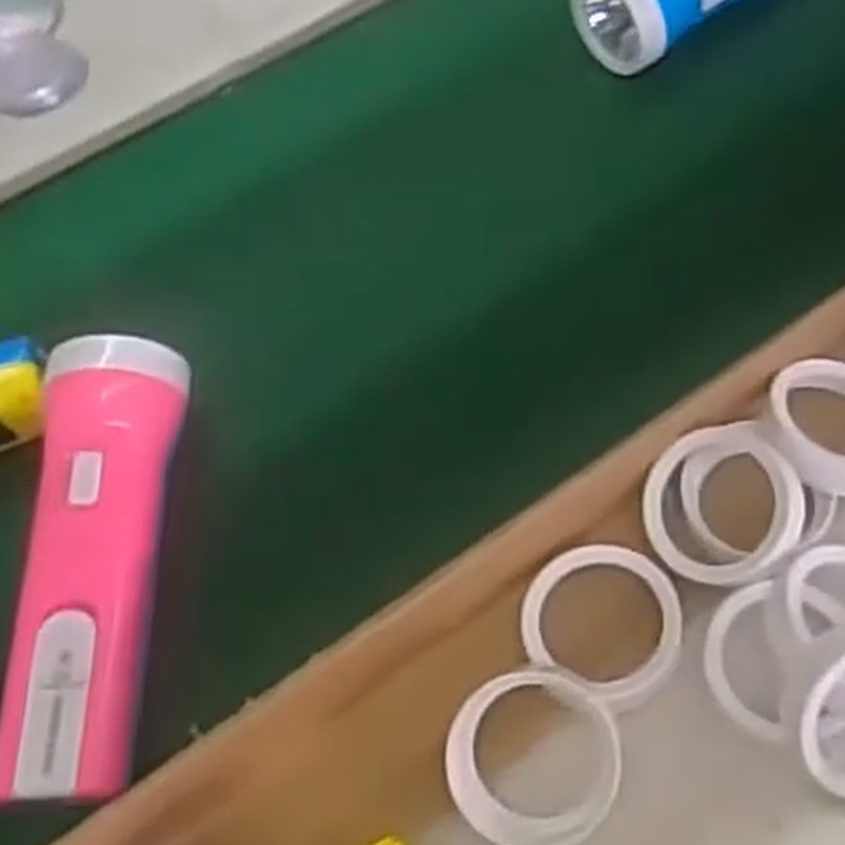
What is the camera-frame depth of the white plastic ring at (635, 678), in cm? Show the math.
Edges: (618, 545), (619, 711)
True span across the view: about 5.6 cm
Span in the image = sqrt((619 - 618)^2 + (711 - 545)^2) = 166 px
Focal length: about 1130 px
Distance = focal length * true span / span in the image = 1130 * 5.6 / 166 = 38.1 cm
